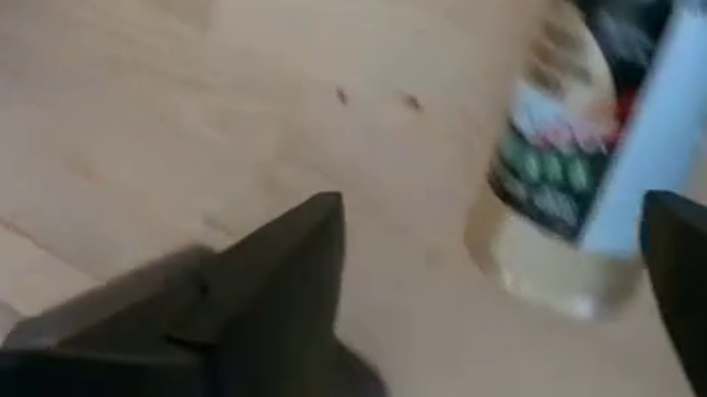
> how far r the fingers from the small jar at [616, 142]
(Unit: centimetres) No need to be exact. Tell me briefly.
From the fingertips, the distance to the small jar at [616, 142] comes to 8 centimetres.
